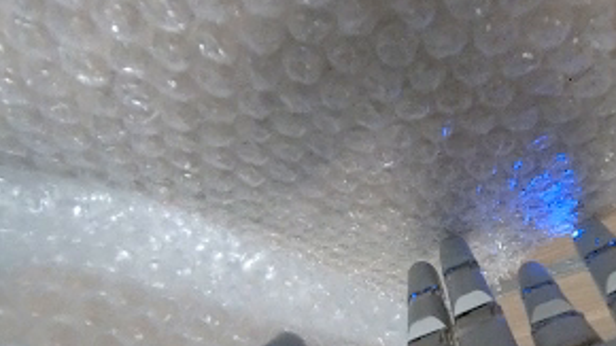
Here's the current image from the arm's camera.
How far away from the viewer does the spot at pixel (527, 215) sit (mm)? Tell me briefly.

Depth: 145 millimetres.

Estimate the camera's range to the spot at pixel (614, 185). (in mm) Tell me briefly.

It's 129 millimetres away.

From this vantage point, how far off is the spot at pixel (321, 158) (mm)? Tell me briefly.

Depth: 130 millimetres.

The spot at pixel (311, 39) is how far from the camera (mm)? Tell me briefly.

The spot at pixel (311, 39) sits about 103 millimetres away.

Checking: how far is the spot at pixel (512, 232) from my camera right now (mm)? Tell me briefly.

It's roughly 153 millimetres from the lens.

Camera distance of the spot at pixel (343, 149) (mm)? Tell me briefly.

127 millimetres or so.

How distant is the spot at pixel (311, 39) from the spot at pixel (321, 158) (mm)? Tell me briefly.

approx 34 millimetres

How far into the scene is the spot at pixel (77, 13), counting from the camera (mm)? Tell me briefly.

The camera is 111 millimetres from the spot at pixel (77, 13).

